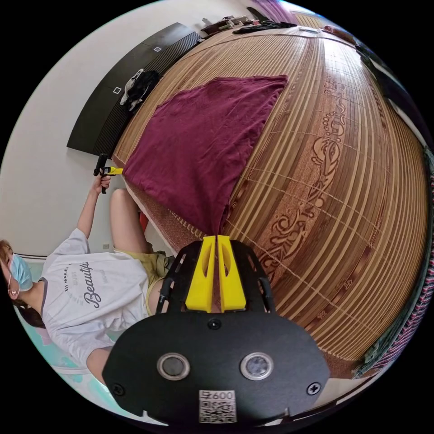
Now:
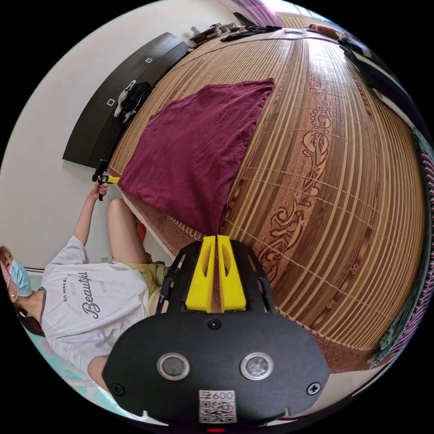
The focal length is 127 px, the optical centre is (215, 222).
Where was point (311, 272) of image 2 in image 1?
[306, 283]
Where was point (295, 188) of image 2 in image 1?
[300, 196]
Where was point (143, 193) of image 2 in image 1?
[146, 185]
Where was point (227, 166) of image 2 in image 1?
[232, 165]
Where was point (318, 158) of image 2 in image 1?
[326, 167]
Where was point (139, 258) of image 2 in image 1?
[140, 247]
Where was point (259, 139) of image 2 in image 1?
[267, 139]
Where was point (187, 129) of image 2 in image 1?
[194, 122]
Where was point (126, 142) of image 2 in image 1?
[131, 131]
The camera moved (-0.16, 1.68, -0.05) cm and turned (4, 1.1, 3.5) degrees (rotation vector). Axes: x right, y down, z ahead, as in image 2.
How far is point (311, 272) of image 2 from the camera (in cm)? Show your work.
In image 1: (306, 283)
Lens distortion: too large to triangulate
Estimated depth ≈ 12.4 cm
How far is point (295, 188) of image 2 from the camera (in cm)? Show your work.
In image 1: (300, 196)
Lens distortion: too large to triangulate
Estimated depth ≈ 15.4 cm
